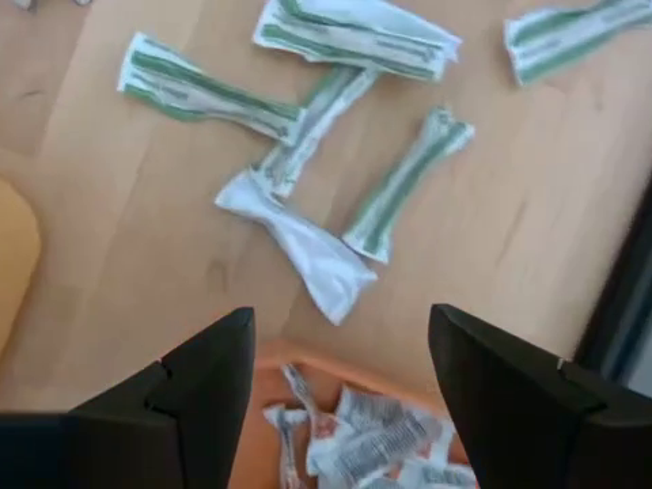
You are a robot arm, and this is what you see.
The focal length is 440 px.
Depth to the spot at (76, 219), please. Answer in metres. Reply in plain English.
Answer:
About 0.197 m from the camera.
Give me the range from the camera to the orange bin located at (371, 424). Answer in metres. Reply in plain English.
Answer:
Close to 0.221 m.
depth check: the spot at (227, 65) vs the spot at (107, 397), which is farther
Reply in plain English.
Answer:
That's the spot at (227, 65).
